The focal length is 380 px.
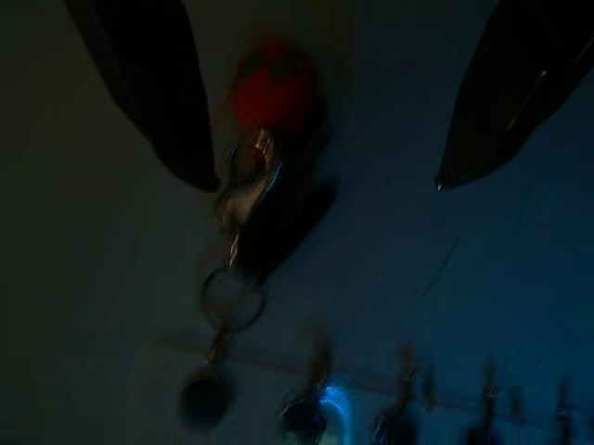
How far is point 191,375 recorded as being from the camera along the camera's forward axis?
0.512 ft

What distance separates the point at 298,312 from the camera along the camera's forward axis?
0.507 feet

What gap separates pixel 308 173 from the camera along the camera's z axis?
5.87 inches

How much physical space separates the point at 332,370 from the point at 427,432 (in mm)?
46

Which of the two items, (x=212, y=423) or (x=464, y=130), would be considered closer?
(x=464, y=130)

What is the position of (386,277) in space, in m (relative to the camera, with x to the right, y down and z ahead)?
(0.036, 0.024, 0.153)

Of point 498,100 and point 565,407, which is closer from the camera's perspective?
point 498,100

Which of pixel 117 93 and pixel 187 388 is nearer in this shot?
pixel 117 93

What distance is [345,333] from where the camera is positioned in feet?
0.507

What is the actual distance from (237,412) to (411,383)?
7.3cm

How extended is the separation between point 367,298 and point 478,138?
0.088m

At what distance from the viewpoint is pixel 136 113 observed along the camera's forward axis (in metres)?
0.072

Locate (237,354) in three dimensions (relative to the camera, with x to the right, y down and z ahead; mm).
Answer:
(-25, 57, 156)

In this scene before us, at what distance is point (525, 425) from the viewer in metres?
0.153

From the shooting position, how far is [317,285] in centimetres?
15.4

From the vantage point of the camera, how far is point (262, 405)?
0.155 metres

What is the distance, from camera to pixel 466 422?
0.153 metres

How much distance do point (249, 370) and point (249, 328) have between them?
1.7 centimetres

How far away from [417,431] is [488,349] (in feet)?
0.145

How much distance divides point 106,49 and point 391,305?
5.19 inches

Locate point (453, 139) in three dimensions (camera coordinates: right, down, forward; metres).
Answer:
(0.040, -0.020, 0.097)
